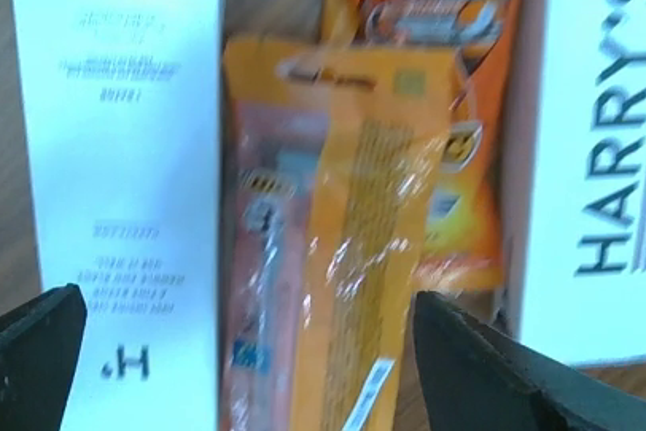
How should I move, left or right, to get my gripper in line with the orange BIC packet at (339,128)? right
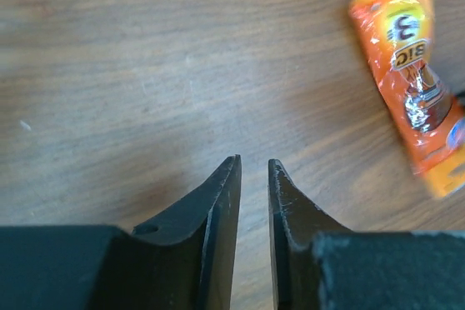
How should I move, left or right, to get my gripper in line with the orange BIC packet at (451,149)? right
